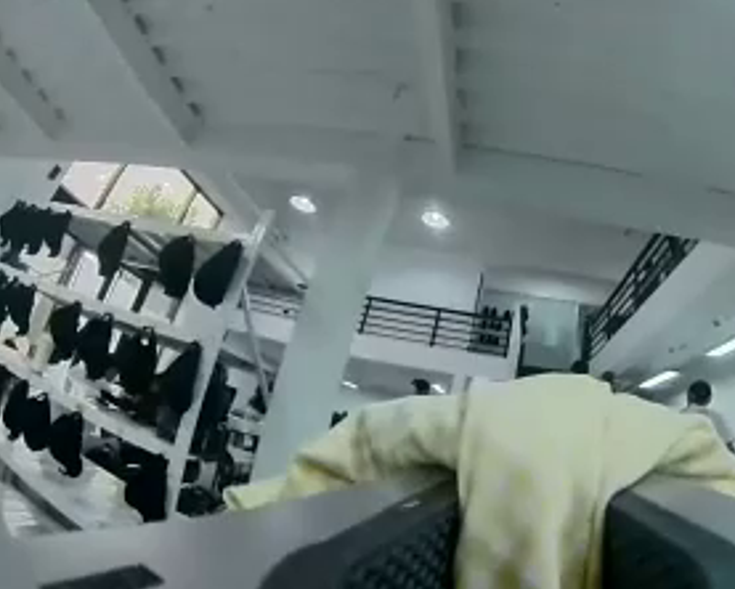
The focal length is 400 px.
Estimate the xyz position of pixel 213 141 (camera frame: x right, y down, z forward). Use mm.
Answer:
(-1135, -1031, 2892)

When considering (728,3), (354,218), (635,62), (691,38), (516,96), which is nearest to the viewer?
(728,3)

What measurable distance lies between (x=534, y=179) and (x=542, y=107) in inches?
17.67

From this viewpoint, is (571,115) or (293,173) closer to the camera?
(571,115)

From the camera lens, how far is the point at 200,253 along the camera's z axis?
1.831 metres

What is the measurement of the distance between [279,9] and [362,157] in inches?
37.18

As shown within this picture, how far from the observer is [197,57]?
234.9 cm

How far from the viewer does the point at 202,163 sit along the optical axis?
9.811 ft

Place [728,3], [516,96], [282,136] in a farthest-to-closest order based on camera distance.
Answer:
[282,136] > [516,96] > [728,3]

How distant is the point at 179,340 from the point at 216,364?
17.5cm

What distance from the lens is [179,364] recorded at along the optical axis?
1.562 meters

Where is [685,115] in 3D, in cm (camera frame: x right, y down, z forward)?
(145.5, -88.7, 137.8)

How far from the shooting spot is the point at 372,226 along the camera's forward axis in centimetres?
226.5

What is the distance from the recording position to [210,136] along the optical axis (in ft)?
9.602

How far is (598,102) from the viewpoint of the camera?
5.168ft

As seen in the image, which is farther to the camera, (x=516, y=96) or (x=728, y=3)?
(x=516, y=96)

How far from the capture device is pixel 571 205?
6.516 ft

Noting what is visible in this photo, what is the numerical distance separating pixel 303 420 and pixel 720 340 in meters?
4.183

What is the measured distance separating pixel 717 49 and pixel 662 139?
0.617 m

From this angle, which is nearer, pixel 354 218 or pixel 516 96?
pixel 516 96

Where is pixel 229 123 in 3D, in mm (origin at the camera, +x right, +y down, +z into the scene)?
(-1039, -1171, 2889)

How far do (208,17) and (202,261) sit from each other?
1.338 m

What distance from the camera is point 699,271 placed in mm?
2428
